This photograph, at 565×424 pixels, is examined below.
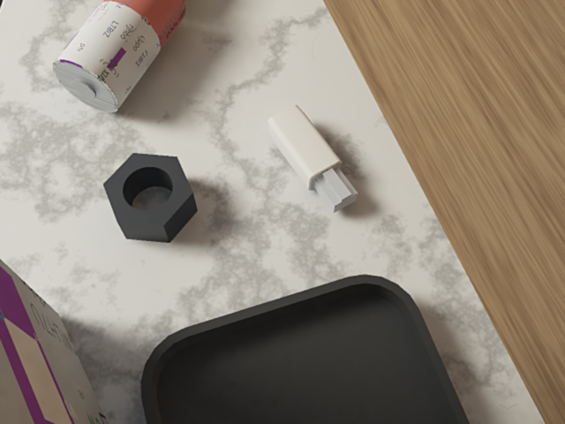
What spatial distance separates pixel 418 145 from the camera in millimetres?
260

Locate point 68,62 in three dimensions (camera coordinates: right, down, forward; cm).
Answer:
(-9.0, -6.3, 26.2)

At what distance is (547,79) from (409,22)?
0.264 feet

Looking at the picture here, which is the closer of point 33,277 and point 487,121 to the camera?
point 487,121

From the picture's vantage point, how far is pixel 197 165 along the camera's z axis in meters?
0.276

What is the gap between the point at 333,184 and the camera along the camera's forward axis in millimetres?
259

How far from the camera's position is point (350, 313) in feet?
0.799

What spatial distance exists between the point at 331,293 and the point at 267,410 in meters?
0.049

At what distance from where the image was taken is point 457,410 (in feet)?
0.710

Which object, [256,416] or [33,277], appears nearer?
[256,416]

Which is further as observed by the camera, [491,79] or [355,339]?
[355,339]

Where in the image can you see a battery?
(116,49)

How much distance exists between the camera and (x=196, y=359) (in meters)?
0.235

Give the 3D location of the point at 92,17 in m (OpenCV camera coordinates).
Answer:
(-0.084, -0.086, 0.275)

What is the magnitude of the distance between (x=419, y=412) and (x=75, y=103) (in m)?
0.202

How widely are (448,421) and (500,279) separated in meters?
0.055

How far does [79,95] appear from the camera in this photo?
28.4 centimetres

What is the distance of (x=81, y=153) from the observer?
0.915 ft
